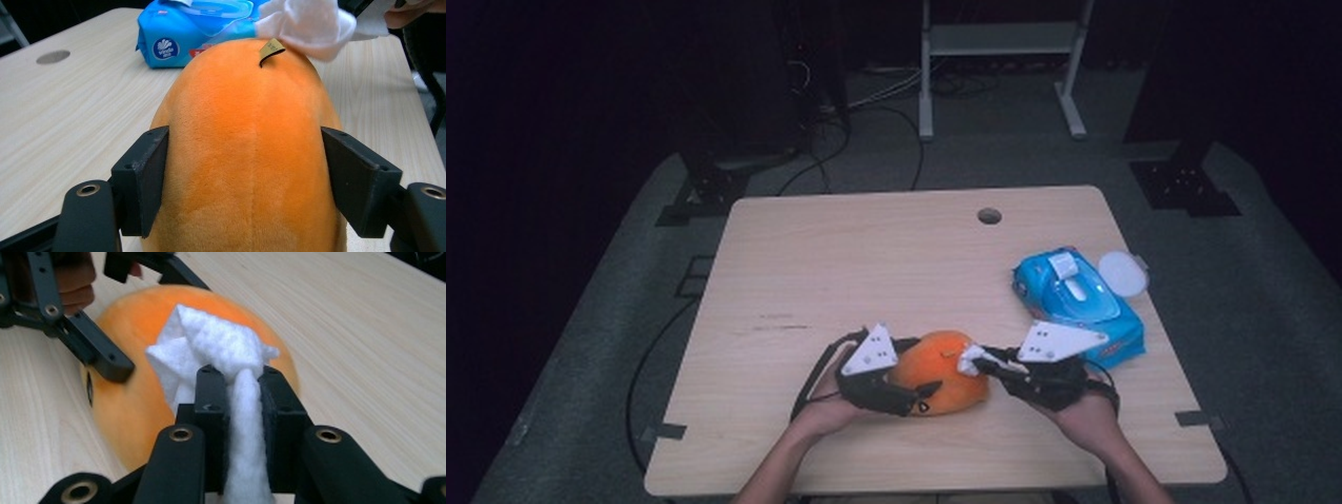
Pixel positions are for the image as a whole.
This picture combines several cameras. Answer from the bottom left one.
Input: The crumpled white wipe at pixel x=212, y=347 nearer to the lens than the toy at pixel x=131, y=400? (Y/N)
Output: Y
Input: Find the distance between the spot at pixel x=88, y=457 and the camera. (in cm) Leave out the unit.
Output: 20.1
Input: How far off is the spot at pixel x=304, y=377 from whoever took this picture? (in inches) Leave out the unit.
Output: 11.0
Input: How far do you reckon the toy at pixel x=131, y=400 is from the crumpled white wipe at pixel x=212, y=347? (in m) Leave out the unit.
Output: 0.046
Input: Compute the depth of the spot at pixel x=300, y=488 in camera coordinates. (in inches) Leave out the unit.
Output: 2.9
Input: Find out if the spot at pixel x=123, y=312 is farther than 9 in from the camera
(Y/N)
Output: N
